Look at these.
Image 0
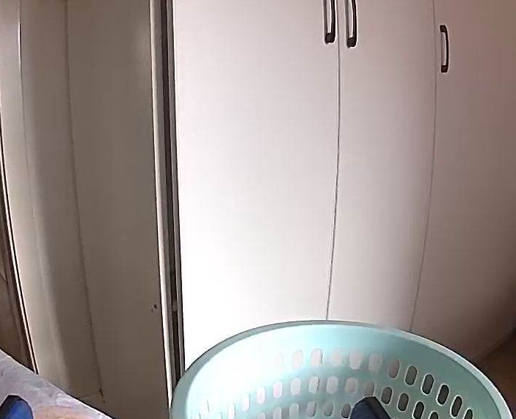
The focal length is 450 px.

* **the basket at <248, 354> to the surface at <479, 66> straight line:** 117 cm
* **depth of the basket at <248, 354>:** 40 cm
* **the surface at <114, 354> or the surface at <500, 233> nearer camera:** the surface at <114, 354>
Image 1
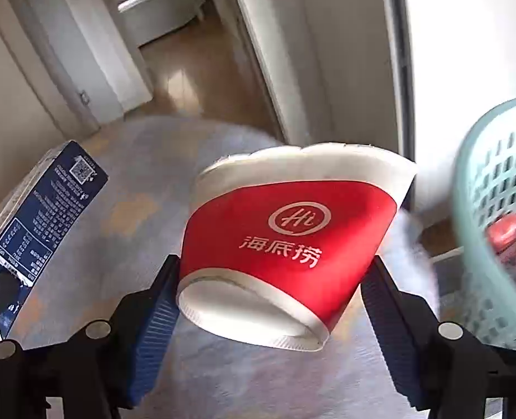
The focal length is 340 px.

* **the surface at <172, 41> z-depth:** 312 cm
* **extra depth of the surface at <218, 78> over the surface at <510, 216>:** 184 cm
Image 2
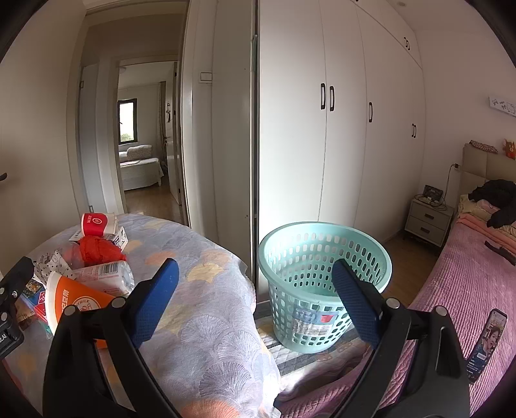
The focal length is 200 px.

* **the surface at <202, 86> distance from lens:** 101 cm
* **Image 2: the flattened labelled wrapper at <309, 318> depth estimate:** 29 cm
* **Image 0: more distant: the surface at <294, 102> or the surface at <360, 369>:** the surface at <294, 102>
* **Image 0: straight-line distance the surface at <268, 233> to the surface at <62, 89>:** 69 cm
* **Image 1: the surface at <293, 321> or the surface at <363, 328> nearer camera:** the surface at <293, 321>
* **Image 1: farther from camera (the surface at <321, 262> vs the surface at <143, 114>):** the surface at <143, 114>
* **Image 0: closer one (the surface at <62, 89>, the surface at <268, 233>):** the surface at <268, 233>
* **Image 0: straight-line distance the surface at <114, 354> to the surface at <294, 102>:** 76 cm
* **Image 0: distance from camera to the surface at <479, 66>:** 117 cm
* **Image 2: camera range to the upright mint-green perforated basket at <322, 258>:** 49 cm
